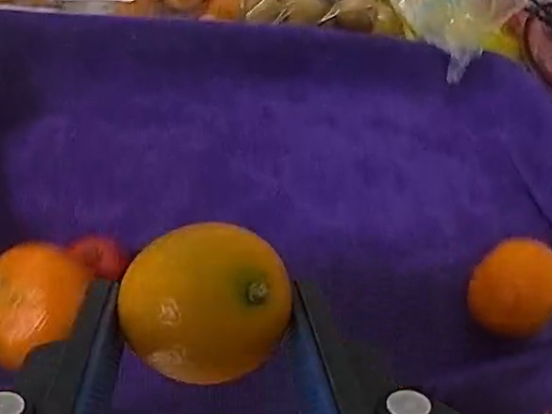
In this photo, which edge of the large orange at [203, 302] faces toward the small red fruit at [104, 255]: right or left? Answer in JSON. -> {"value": "left"}
Would a student be correct in claiming the camera is closer to the large orange at [203, 302] than to the small red fruit at [104, 255]? Answer in JSON. -> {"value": "yes"}
To protect a centred gripper from the purple towel at [381, 178], on which side should a bumper pad go, right or left? Answer in JSON. -> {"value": "right"}
Along the image's horizontal, which way should someone push the large orange at [203, 302] to move it toward the small red fruit at [104, 255], right or left? Answer in JSON. -> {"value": "left"}
Facing the lens head-on, would the purple towel at [381, 178] be off to your right or left? Answer in JSON. -> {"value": "left"}
To stretch a string straight from the camera to one object, which needs the shorter string, the small red fruit at [104, 255] or the large orange at [203, 302]? Answer in JSON. -> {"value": "the large orange"}
